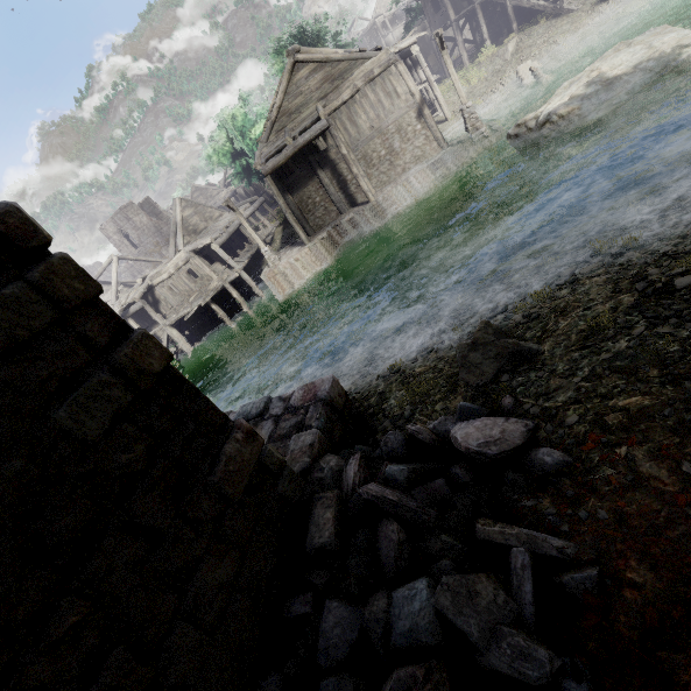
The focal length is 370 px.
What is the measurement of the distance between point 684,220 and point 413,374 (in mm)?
5295

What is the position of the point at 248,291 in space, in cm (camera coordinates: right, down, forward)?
(-750, -419, 2894)

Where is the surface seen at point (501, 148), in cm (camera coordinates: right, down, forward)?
(775, -980, 1835)

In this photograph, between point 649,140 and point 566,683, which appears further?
point 649,140

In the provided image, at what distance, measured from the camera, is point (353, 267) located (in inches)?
754

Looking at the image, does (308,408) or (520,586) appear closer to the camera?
(520,586)

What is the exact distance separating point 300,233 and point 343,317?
10.4 meters

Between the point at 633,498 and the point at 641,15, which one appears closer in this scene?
the point at 633,498

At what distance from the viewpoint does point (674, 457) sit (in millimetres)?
3025

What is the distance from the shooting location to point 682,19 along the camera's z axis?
15.9 metres

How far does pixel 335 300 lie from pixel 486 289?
9023 millimetres

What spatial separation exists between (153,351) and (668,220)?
845cm

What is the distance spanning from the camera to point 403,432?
5820 millimetres

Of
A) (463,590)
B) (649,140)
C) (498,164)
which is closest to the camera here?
(463,590)

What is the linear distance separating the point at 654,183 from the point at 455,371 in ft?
22.3

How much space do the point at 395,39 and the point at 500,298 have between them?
7129 centimetres

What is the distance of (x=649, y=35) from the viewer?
43.0 feet

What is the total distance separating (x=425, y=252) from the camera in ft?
48.0

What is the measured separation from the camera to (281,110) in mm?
21512

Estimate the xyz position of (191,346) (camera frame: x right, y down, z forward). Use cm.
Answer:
(-1189, 6, 2894)

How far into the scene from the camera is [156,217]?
158 ft

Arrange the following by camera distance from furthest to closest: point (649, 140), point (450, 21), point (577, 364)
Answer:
point (450, 21), point (649, 140), point (577, 364)

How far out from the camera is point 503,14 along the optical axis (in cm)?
2835
